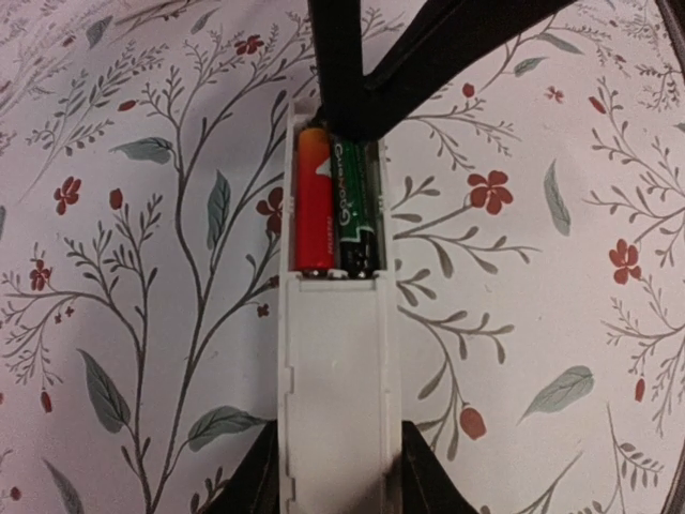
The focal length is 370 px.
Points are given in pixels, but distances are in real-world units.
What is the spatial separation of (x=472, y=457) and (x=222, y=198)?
4.61 inches

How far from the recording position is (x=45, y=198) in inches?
4.88

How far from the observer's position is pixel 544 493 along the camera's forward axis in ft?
0.287

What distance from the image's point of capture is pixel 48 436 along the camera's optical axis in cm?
9.3

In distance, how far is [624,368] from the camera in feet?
0.325

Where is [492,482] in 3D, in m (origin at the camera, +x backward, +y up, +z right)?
(-0.090, -0.071, 0.047)

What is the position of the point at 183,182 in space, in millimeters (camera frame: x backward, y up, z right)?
(-124, 25, -57)

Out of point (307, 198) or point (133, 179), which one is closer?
point (307, 198)

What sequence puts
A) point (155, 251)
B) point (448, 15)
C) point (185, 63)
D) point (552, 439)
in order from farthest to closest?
1. point (185, 63)
2. point (155, 251)
3. point (552, 439)
4. point (448, 15)

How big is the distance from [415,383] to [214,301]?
0.218ft

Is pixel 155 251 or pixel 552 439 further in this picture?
pixel 155 251

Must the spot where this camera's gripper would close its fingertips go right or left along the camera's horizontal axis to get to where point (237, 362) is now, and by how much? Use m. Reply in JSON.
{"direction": "left", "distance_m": 0.031}

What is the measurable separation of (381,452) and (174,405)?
6.6 cm

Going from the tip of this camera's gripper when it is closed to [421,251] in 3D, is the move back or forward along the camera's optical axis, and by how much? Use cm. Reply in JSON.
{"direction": "forward", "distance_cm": 2.0}

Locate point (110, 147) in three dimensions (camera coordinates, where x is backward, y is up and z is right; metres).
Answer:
(-0.131, 0.045, -0.097)

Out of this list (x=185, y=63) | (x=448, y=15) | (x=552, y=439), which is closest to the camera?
(x=448, y=15)

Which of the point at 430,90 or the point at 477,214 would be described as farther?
the point at 477,214

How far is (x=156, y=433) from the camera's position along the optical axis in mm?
96

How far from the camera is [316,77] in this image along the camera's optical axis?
5.44 inches

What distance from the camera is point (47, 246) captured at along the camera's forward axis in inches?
4.60

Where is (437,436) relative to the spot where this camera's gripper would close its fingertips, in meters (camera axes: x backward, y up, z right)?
(-0.002, -0.003, 0.028)

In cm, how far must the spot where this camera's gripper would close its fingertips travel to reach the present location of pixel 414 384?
2.6

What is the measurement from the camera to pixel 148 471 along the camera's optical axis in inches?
3.61

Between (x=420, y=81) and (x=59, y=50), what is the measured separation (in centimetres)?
22.8

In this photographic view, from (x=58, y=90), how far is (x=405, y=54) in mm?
187

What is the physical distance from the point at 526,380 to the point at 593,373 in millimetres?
28

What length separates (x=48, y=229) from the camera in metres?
0.119
